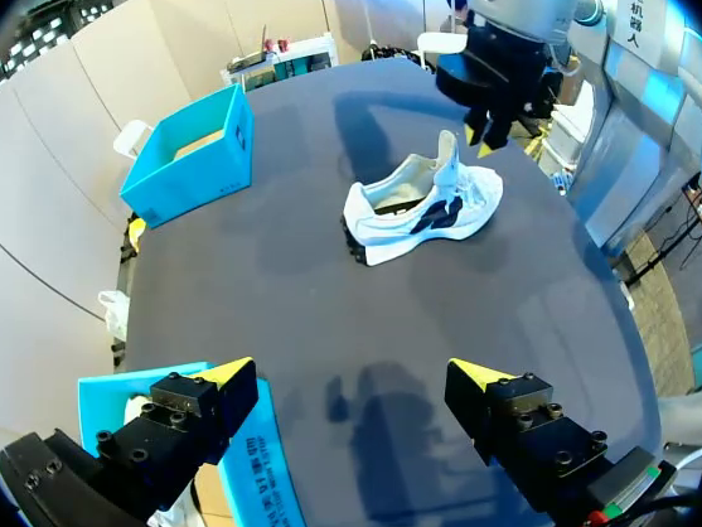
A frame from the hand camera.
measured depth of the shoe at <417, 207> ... 33.9 centimeters.
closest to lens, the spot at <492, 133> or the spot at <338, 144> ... The spot at <492, 133>.
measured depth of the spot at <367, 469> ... 26.3 centimeters.
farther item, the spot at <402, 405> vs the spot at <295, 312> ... The spot at <295, 312>.
